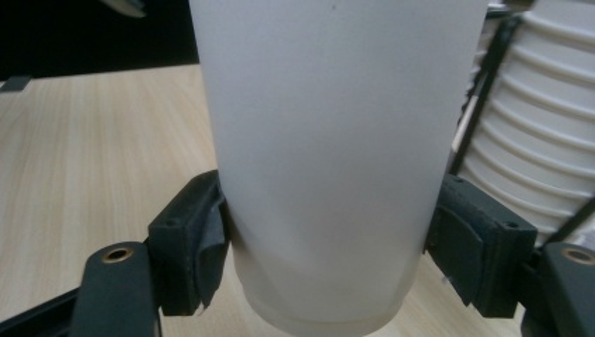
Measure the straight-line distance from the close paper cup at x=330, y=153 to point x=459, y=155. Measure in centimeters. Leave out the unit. 17.9
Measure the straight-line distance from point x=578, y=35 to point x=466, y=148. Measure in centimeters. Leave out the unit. 7.9
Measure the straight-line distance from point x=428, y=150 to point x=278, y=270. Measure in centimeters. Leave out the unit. 4.3
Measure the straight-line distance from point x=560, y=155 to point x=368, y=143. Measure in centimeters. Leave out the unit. 15.6
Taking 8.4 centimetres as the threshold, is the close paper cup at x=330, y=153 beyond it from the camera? no
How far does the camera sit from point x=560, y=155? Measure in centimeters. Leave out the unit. 15.4
